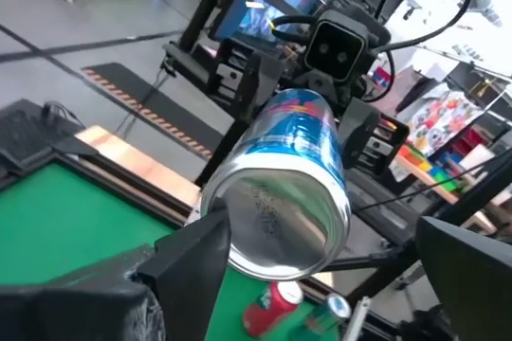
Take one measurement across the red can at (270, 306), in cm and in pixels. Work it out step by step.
Real span ≈ 5.8 cm
Opposite edges: (261, 294), (281, 320)
Span in pixels = √((281 - 261)² + (320 - 294)²) = 33 px
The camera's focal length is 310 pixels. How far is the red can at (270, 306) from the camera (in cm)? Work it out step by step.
Depth = focal length · real span / span in pixels = 310 · 5.8 / 33 = 54.5 cm
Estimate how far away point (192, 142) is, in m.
2.521
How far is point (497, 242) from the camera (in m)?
0.079
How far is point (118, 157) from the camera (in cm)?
71.2
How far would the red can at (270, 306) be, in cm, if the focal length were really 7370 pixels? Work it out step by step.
Depth = focal length · real span / span in pixels = 7370 · 5.8 / 33 = 1295.3 cm
